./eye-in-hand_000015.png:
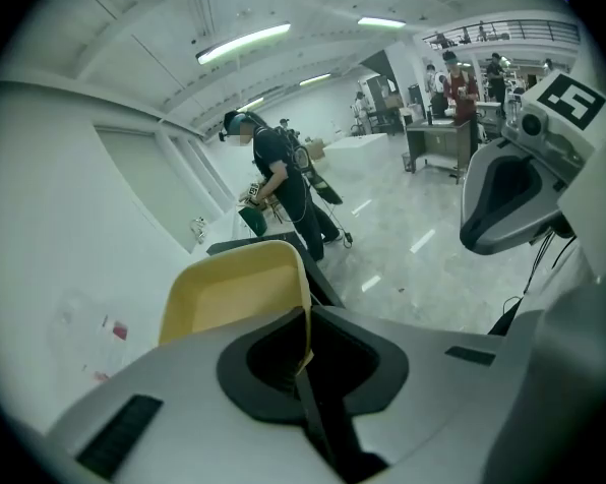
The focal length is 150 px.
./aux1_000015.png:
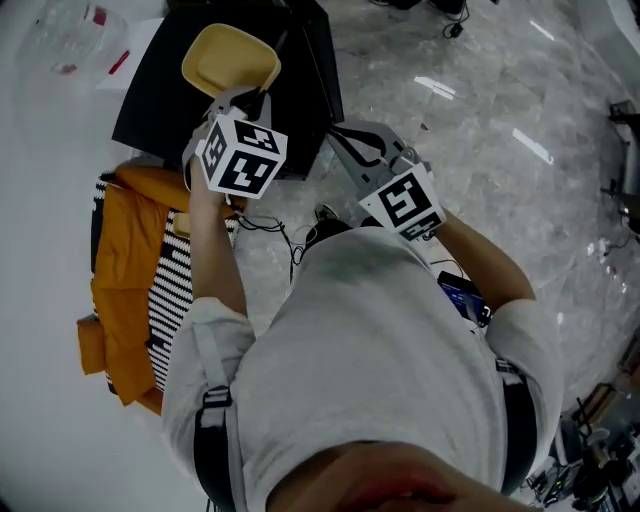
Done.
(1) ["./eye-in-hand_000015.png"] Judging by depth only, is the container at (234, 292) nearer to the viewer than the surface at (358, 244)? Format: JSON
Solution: {"value": true}
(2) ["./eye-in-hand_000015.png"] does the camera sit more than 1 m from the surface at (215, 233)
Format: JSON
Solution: {"value": true}
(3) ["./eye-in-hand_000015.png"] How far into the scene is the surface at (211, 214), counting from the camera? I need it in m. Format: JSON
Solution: {"value_m": 2.53}
